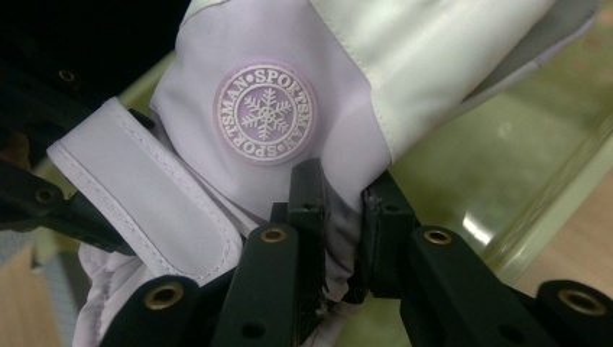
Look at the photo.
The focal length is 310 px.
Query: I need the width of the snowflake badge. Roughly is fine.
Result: 3 centimeters
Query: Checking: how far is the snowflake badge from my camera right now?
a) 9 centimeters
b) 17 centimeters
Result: a)
